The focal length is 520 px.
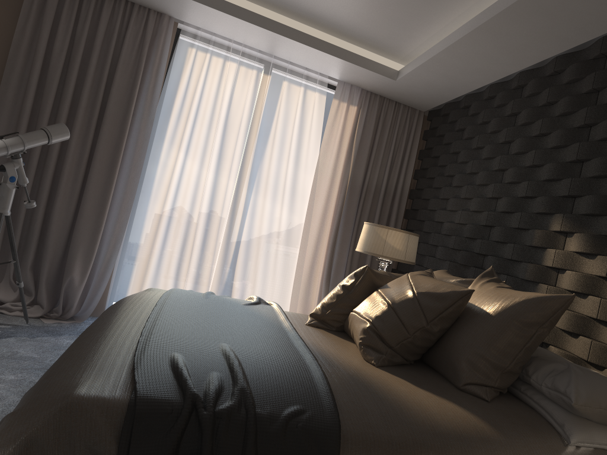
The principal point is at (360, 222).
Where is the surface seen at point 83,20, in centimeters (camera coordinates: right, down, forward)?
(-209, -153, 394)

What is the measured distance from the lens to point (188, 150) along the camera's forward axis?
437 centimetres

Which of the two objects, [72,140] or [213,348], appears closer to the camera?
[213,348]

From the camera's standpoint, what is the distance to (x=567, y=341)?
262cm

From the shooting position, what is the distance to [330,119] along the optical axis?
487 centimetres

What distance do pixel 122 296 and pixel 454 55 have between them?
319 centimetres

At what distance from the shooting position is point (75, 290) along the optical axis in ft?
12.7

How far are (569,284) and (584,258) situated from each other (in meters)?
0.15

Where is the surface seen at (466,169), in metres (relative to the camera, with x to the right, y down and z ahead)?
(0.84, -0.42, 4.14)

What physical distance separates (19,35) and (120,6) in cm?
73

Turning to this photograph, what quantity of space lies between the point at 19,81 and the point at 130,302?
7.90 ft

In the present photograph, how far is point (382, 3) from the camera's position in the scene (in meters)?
3.51

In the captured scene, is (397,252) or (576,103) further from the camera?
(397,252)

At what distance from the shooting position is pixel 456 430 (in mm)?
1666

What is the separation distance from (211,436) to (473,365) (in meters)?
1.09

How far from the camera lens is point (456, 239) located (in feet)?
12.9

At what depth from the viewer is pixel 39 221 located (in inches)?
151

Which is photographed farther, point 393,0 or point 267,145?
point 267,145

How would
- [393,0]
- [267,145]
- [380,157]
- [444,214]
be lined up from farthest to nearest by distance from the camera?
[380,157] → [267,145] → [444,214] → [393,0]

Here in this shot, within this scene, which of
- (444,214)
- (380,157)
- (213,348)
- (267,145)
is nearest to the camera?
(213,348)

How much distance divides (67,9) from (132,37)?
47 cm

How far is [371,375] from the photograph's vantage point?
194cm

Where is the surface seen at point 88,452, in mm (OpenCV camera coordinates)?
(-656, 556, 1256)
